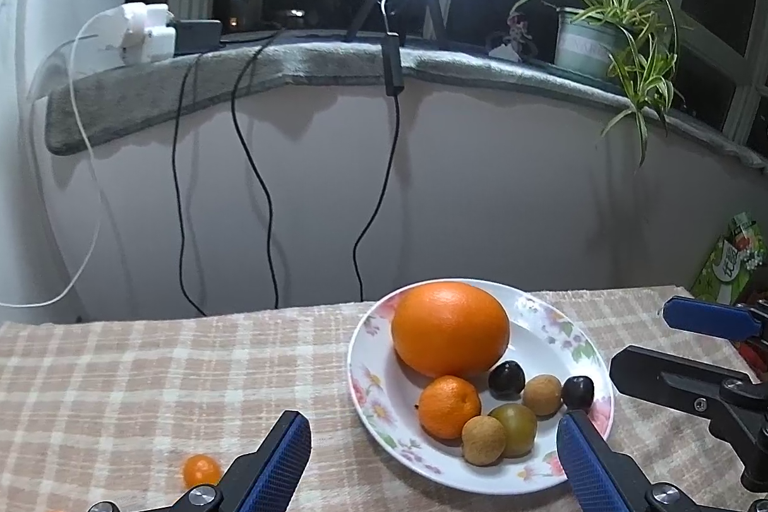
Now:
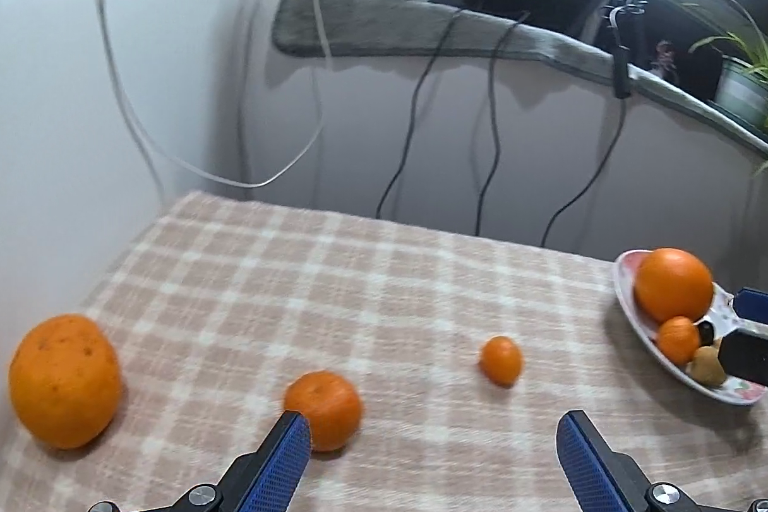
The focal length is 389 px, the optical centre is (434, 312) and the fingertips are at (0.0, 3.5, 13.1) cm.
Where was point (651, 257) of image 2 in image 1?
[403, 304]
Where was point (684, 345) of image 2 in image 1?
[449, 416]
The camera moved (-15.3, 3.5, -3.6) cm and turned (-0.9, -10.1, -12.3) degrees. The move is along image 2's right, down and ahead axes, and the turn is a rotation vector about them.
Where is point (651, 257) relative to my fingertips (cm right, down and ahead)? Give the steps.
Same point in image 1: (403, 304)
Lens distortion: too large to triangulate
Estimated depth: about 28.0 cm
Right of the camera: about 17.8 cm
Down from the camera: about -4.4 cm
Offset = (right, down, depth) - fingertips = (17.8, -4.4, 28.0) - (0.0, 3.5, 13.1) = (17.8, -7.9, 14.9) cm
Would closing now pinch that exact spot? no
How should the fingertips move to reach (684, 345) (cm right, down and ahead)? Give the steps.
Same point in image 1: (449, 416)
Lens distortion: too large to triangulate
Estimated depth: about 24.4 cm
Right of the camera: about 18.5 cm
Down from the camera: about 2.4 cm
Offset = (right, down, depth) - fingertips = (18.5, 2.4, 24.4) - (0.0, 3.5, 13.1) = (18.5, -1.1, 11.3) cm
Would closing now pinch that exact spot? no
